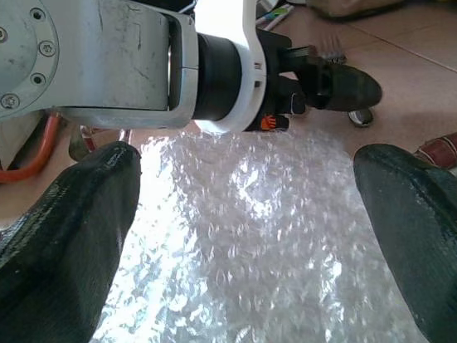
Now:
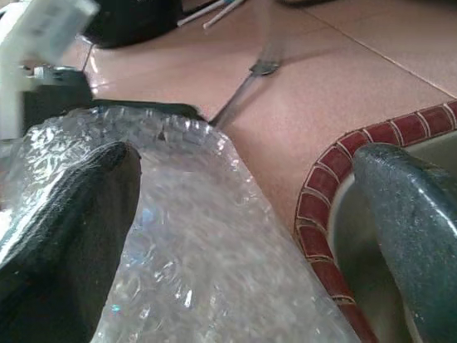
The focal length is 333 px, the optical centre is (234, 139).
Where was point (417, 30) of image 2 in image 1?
out of view
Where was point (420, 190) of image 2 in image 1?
on the gripper
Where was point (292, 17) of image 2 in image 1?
[337, 32]
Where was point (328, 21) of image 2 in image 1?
[377, 34]
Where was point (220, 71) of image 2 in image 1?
hidden
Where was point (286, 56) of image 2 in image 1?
hidden
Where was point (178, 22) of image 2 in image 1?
hidden
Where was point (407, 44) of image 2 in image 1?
out of view
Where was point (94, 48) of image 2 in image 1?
hidden
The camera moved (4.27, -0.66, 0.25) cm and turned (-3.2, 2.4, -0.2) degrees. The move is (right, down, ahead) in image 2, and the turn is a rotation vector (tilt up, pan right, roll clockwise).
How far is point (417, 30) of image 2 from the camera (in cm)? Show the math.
Same point in image 1: out of view, so can't triangulate
Depth by eye ≈ 32.9 cm
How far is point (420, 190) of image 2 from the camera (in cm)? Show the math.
Same point in image 1: it moves with the camera, so can't triangulate
Depth by eye ≈ 7.0 cm
